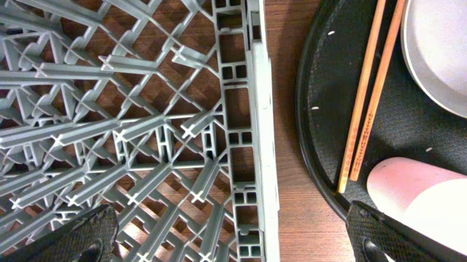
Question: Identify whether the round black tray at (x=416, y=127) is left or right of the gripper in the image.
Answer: right

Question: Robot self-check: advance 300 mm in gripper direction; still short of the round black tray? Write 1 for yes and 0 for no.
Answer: 0

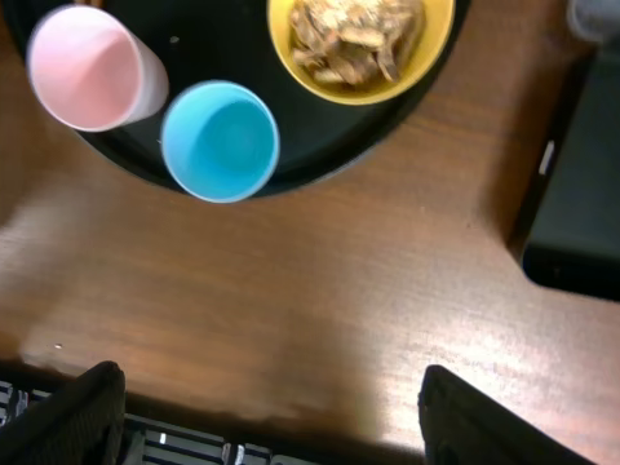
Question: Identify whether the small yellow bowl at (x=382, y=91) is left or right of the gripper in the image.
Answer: right

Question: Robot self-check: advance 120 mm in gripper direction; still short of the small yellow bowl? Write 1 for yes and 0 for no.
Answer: 1

